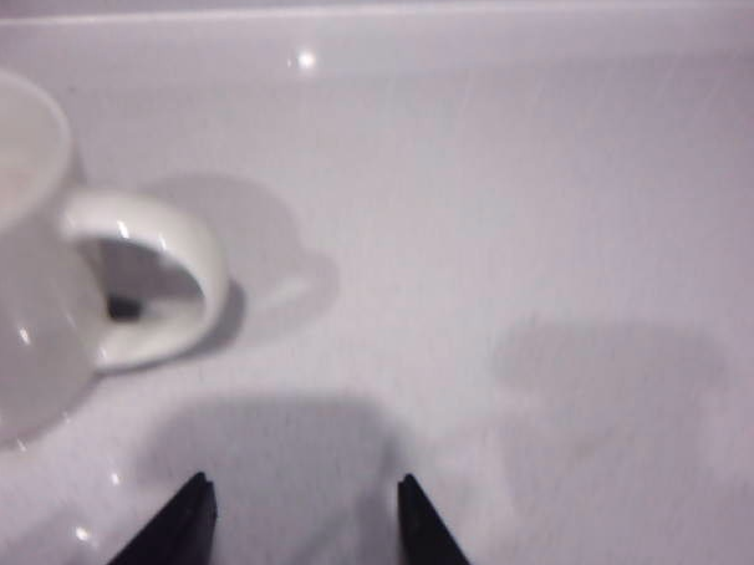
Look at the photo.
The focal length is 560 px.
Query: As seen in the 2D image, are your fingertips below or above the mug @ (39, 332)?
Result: The fingertips appear below the mug @ (39, 332) in the 2D image.
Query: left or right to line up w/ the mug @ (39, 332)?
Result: Left, no doubt.
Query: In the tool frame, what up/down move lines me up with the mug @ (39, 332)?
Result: Move the gripper 2.2 centimeters down.
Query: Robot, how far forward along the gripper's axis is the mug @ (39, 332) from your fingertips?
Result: Roughly 7.2 centimeters.
